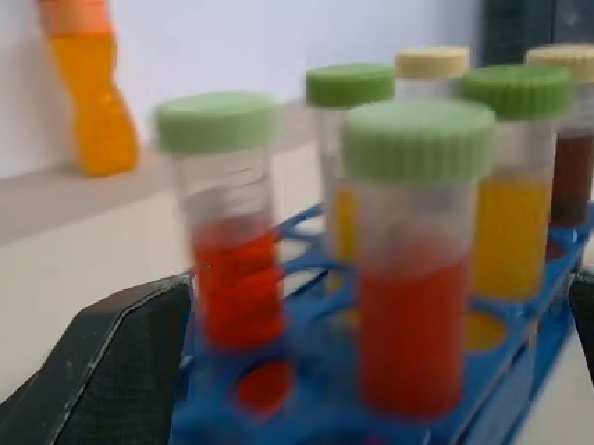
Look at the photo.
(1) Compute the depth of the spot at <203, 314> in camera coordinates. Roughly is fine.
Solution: Around 7 inches
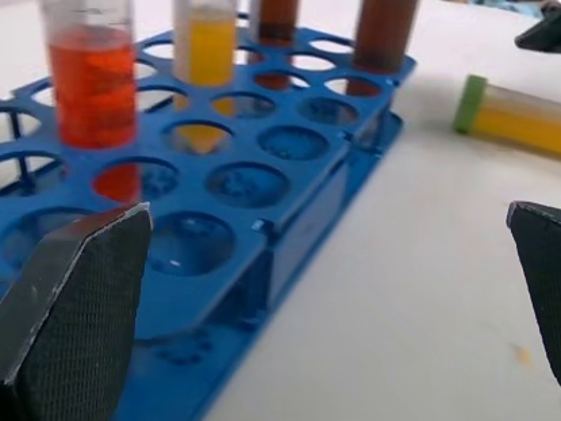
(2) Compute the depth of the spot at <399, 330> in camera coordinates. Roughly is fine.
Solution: Around 7 inches
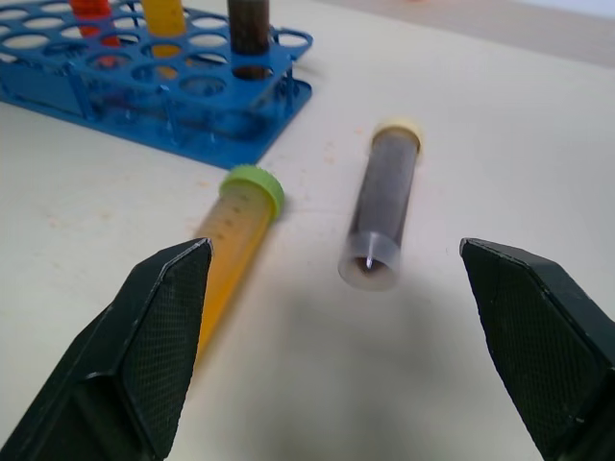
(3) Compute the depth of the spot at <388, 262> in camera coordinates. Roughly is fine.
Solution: Around 7 inches
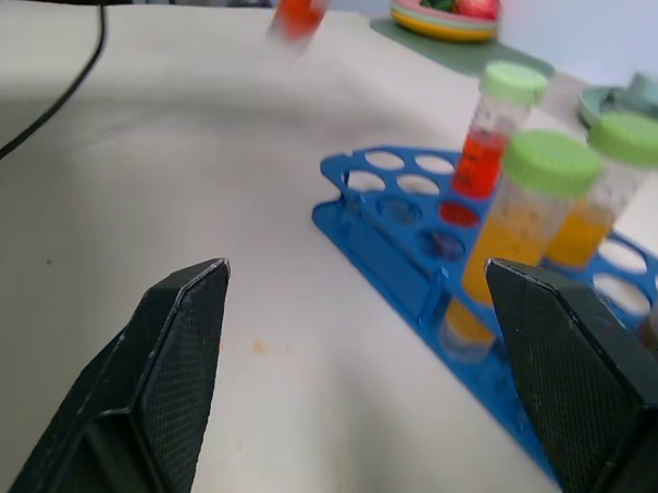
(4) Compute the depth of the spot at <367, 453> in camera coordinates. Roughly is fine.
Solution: Around 7 inches
